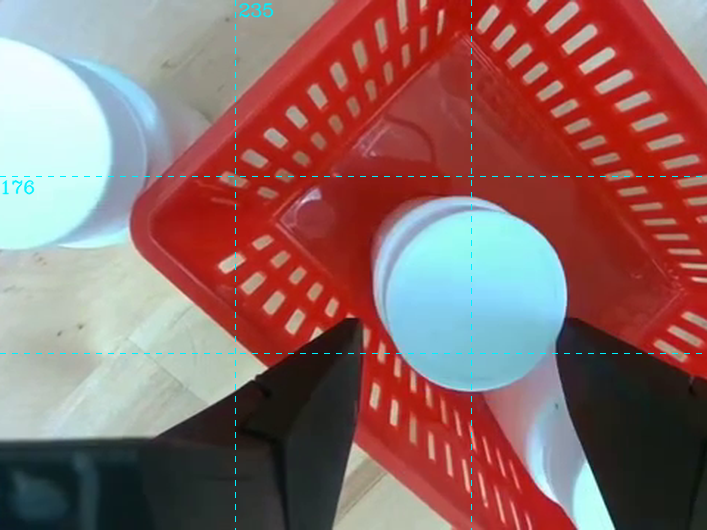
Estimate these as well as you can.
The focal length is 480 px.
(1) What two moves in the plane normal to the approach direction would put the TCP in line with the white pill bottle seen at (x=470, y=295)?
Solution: left by 0.1 inches, then up by 0.6 inches
